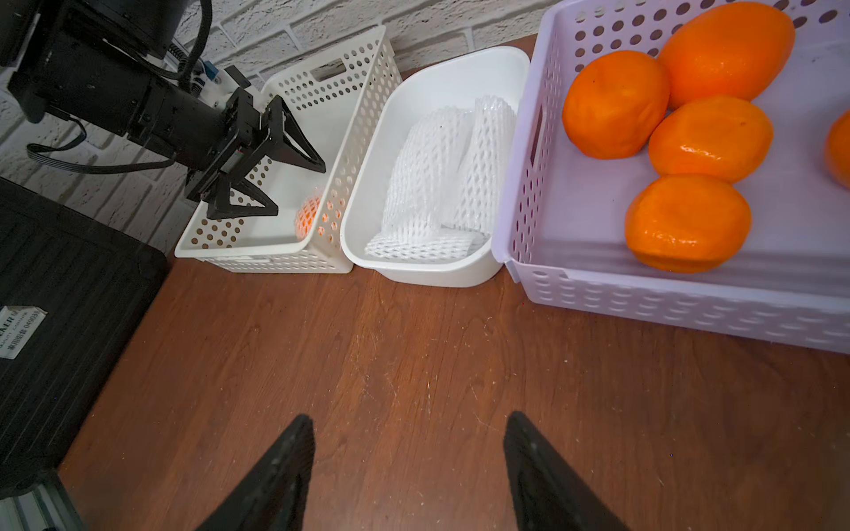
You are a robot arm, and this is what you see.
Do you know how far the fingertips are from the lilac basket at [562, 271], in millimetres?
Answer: It's 123 millimetres.
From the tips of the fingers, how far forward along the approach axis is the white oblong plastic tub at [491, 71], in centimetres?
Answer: About 31.7 centimetres.
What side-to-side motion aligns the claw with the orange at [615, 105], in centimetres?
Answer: 15.0 centimetres right, approximately.
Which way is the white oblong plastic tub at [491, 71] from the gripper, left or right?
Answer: Right.
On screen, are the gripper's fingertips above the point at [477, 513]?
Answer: Yes.
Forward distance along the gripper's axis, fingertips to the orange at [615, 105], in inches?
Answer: The orange at [615, 105] is 7.2 inches ahead.
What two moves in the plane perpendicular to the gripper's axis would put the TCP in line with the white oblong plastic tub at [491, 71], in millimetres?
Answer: You'd move 86 millimetres right and 116 millimetres up.
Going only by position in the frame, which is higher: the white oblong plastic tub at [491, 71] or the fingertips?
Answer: The white oblong plastic tub at [491, 71] is higher in the frame.
